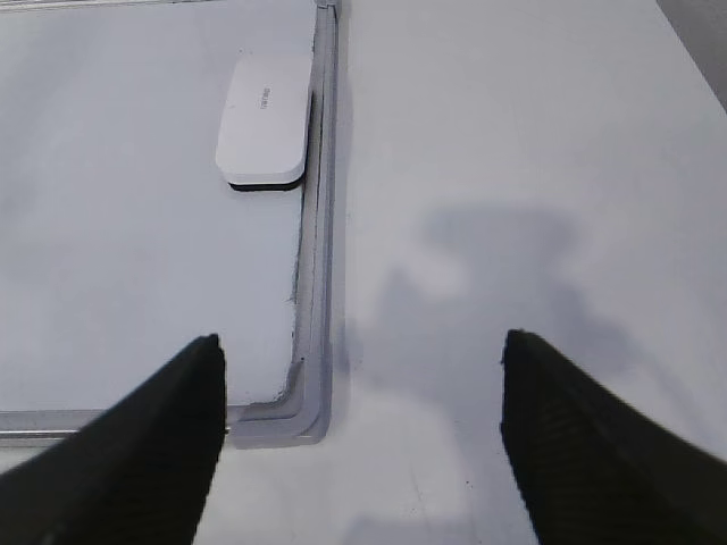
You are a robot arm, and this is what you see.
- the eraser seen at (x=266, y=118) z-depth: 0.403 metres.
- depth at the bare table seen at (x=511, y=137): 0.431 metres.
- the point at (x=704, y=481) camera range: 0.068 metres.
